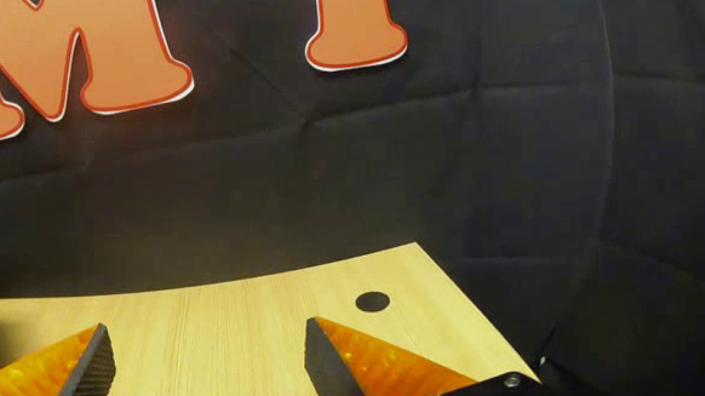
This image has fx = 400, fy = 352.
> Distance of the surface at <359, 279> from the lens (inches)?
It's roughly 30 in from the lens.
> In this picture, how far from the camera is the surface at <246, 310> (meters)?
It's 0.66 m away.
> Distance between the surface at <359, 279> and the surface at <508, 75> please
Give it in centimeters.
About 60 cm apart.
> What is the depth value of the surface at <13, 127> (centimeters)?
Roughly 41 cm.
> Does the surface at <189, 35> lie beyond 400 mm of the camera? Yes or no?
Yes.
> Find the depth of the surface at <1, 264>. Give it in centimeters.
It's about 50 cm away.
